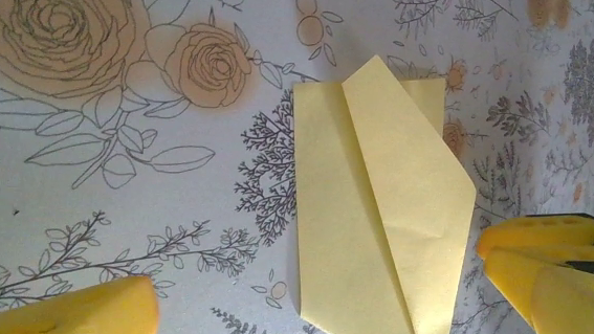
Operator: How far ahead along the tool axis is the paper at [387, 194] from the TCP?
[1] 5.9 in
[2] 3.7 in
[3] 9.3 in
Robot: 2
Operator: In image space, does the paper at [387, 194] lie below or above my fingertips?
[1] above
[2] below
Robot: 1
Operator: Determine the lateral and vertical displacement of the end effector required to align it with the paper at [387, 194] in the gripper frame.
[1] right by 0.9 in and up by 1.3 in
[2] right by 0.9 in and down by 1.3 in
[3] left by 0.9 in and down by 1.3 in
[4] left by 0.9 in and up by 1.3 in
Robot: 2
